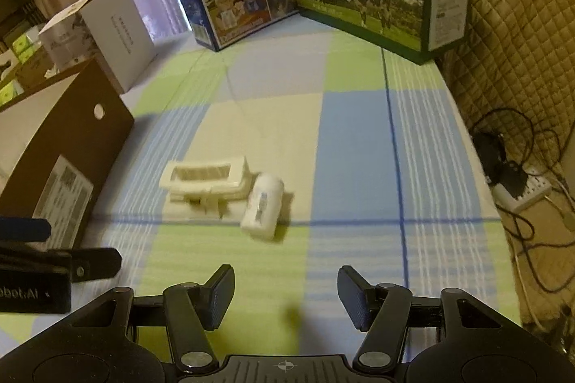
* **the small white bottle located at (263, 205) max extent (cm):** 5.3
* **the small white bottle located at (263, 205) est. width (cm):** 2.7
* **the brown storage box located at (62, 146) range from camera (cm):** 26.1
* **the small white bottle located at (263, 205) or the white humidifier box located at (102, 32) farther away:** white humidifier box
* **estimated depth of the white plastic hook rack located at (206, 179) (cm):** 27.3
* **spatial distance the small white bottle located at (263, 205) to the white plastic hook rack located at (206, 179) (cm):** 6.9
